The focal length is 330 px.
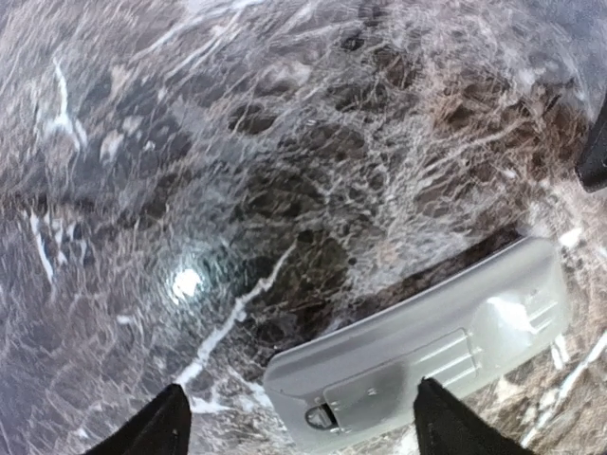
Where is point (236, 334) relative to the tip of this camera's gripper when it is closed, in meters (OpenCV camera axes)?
(-0.027, -0.010, 0.039)

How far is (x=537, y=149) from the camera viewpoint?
11.9 centimetres

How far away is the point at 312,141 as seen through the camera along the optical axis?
127mm

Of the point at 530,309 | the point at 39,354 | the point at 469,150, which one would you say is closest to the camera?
the point at 530,309

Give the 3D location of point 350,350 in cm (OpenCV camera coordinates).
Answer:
(1.9, 4.3, 10.8)

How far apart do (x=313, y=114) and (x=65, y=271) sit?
0.14 metres

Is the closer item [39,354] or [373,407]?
[373,407]

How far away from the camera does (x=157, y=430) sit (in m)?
0.08

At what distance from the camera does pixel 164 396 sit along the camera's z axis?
0.280 ft

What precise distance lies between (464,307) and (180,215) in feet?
0.39

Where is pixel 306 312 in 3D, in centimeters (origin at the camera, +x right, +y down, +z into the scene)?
(0.5, 3.4, 12.9)

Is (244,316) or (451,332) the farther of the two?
(244,316)

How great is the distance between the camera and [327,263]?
0.13 meters

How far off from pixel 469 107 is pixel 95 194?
0.578 feet

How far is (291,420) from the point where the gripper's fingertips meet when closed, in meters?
0.03

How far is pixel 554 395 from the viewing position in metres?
0.12

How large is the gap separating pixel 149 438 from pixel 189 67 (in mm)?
145

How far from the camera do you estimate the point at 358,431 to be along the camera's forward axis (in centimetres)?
10.5

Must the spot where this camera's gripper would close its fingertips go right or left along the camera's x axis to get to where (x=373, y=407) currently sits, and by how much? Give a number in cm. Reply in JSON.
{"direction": "right", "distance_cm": 2.6}

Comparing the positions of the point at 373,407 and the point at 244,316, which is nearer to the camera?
the point at 373,407

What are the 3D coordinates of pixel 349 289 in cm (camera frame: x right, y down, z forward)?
(2.2, 2.4, 12.7)

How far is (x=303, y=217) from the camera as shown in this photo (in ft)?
0.42

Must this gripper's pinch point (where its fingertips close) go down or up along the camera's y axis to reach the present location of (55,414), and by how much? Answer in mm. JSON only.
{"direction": "down", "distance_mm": 63}

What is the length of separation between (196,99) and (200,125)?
13mm

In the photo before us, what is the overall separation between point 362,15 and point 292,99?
0.177 feet

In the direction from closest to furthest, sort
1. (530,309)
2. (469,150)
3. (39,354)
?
(530,309) → (469,150) → (39,354)

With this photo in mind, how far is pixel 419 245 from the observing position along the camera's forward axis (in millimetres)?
124
